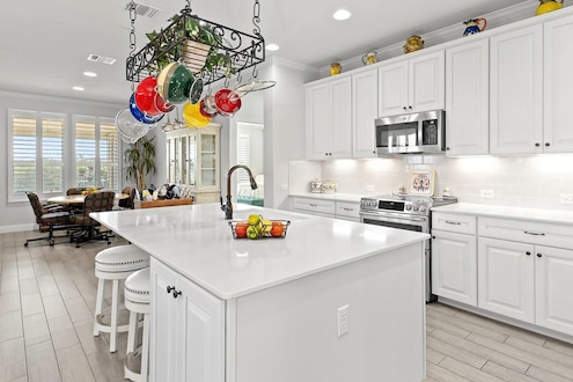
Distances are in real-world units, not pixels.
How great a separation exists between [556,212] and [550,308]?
2.71 ft

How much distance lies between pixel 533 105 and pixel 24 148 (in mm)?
8442

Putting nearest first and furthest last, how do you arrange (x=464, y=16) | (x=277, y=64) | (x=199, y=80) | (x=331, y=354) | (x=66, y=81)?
(x=331, y=354) < (x=199, y=80) < (x=464, y=16) < (x=277, y=64) < (x=66, y=81)

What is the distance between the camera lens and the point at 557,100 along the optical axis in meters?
2.79

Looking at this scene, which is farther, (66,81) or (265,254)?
(66,81)

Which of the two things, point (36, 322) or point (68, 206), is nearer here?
point (36, 322)

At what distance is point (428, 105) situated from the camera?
11.9 feet

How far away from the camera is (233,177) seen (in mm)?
6696

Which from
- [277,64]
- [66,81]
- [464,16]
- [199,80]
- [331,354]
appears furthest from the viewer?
[66,81]

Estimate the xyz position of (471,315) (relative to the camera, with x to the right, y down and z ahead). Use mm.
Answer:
(1641, 1100, 3165)

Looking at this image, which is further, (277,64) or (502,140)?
(277,64)

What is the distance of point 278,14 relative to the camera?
3.37 m

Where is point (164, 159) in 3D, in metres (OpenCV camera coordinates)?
(-2.83, -0.75, 8.25)

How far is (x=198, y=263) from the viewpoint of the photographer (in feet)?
4.82

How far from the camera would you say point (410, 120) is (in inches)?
148

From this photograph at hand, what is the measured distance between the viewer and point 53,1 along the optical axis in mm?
3135

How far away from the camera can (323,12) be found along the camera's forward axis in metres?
3.34

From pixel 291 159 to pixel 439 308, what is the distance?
2.63 m

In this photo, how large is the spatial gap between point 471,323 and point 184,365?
8.35 ft

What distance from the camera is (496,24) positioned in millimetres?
3365

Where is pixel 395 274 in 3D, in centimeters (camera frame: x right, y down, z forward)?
(56, 43, 183)

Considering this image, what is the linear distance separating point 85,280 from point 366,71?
4105 mm

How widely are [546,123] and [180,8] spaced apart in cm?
331
